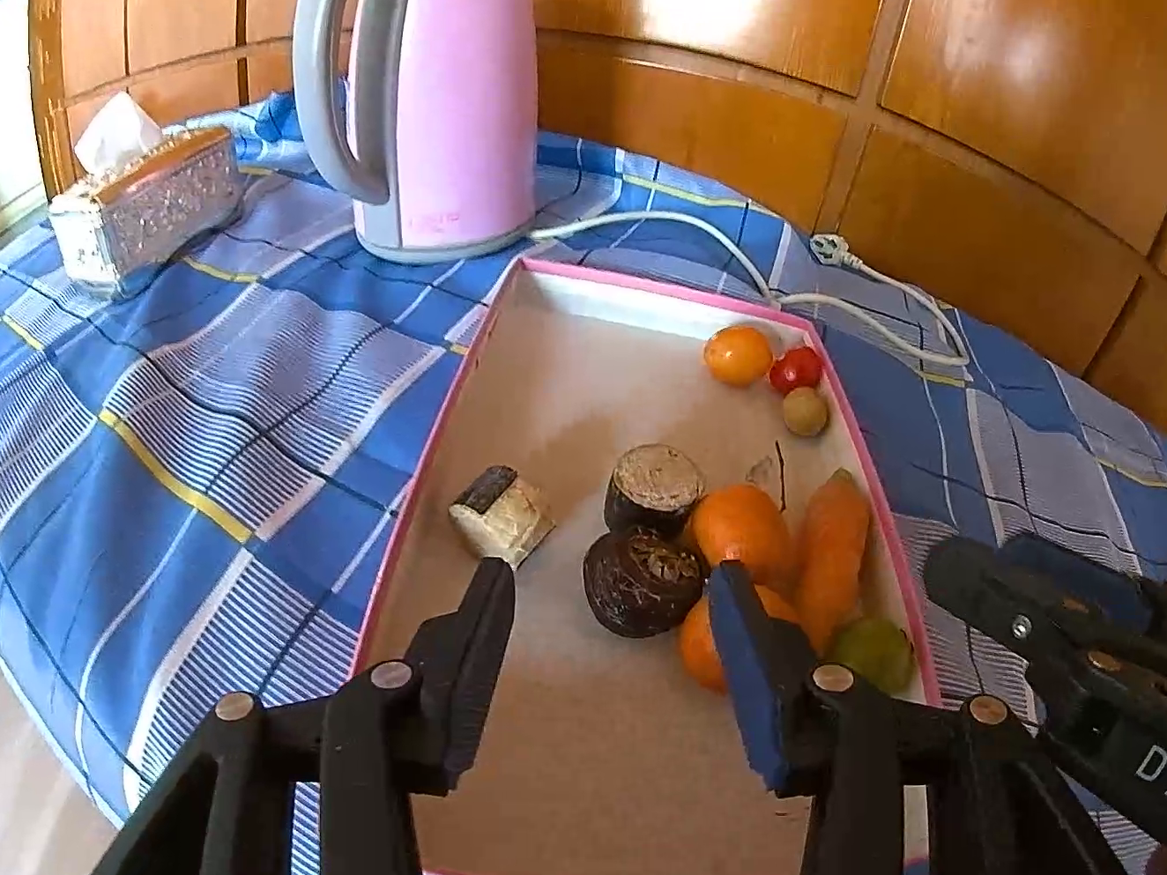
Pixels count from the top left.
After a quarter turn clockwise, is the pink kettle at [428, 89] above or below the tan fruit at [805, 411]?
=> above
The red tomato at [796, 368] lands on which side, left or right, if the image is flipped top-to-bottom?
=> right
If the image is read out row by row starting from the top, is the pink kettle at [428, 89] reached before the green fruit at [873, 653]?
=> yes
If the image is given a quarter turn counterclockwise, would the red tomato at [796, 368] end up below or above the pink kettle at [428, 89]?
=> above
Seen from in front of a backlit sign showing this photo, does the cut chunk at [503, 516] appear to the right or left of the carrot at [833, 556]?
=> left
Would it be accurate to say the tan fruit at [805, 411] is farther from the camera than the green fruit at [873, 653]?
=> yes
